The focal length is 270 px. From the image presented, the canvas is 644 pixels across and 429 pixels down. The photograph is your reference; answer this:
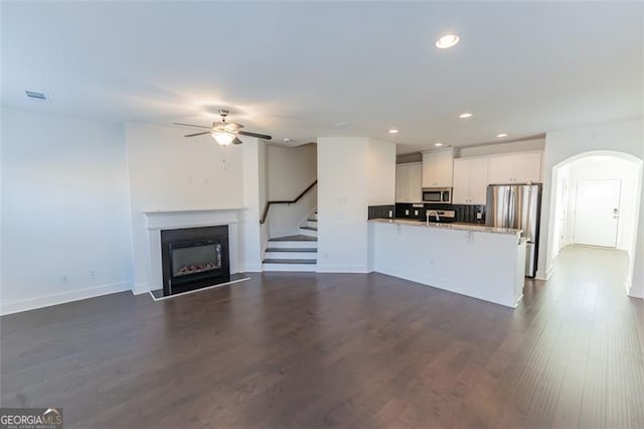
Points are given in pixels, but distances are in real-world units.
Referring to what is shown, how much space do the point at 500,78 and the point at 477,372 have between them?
274 centimetres

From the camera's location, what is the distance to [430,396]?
2135 millimetres

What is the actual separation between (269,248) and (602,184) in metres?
9.65

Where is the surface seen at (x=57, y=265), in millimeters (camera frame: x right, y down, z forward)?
(-3953, 760, 4035)

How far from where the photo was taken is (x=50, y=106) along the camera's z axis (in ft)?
11.5

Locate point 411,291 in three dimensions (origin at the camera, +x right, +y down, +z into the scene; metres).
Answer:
(1.48, 1.28, 4.49)

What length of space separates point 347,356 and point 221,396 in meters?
1.17

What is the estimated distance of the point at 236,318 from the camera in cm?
351

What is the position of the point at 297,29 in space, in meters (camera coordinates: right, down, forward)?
(-0.17, -1.26, 1.84)

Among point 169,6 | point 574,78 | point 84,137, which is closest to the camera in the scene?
point 169,6

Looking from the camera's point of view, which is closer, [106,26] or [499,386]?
[106,26]

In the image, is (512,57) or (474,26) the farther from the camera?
(512,57)

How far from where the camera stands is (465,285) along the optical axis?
4352 millimetres

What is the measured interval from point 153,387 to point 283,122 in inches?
140

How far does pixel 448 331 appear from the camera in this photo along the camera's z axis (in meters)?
3.16

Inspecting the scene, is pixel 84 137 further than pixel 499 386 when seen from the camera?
Yes

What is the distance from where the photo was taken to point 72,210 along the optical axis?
412 centimetres

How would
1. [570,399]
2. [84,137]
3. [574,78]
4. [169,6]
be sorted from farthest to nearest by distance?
[84,137]
[574,78]
[570,399]
[169,6]

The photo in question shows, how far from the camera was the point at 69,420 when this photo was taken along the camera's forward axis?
192 cm

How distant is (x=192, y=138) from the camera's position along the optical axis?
485cm

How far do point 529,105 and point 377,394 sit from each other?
12.3ft

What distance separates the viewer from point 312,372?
2.43 m

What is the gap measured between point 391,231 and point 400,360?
3.06 meters
